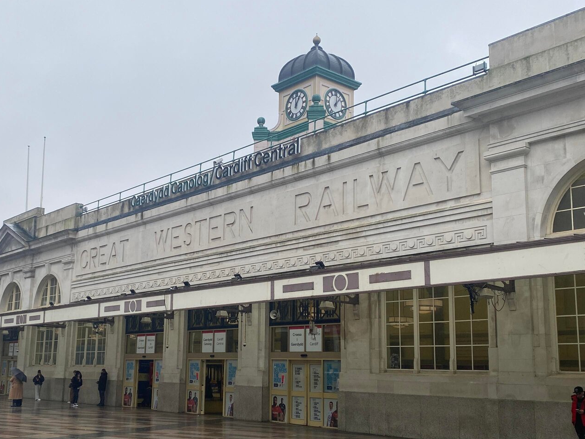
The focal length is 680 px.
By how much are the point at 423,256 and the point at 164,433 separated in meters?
8.47

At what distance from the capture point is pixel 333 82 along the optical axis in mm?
37539

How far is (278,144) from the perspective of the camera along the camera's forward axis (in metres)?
23.9

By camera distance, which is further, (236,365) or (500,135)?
(236,365)

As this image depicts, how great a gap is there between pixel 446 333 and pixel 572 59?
716 centimetres

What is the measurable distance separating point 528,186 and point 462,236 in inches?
78.6

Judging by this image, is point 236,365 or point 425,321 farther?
point 236,365

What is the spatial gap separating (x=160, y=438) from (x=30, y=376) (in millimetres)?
22150

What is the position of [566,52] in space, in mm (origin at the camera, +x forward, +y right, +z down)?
(16693, 6293, -3831)

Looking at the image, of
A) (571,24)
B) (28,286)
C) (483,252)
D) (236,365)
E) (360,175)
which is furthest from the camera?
(28,286)

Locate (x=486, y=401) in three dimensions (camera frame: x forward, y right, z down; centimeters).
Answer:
(1664, 459, 436)

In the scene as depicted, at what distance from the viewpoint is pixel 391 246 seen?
1898 centimetres

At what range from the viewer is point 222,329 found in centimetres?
2523

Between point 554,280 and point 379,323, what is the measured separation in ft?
16.4

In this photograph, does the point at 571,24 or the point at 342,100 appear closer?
the point at 571,24

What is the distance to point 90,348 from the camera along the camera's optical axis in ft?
104

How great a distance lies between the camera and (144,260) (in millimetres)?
28030

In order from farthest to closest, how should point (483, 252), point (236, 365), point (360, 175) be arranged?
point (236, 365) > point (360, 175) > point (483, 252)

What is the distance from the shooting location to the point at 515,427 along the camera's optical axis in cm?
1605

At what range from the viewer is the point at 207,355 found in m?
25.6

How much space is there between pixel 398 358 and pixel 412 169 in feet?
17.0

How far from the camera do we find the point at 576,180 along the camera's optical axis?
53.1ft

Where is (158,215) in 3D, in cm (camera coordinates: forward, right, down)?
(2759, -550, -17)
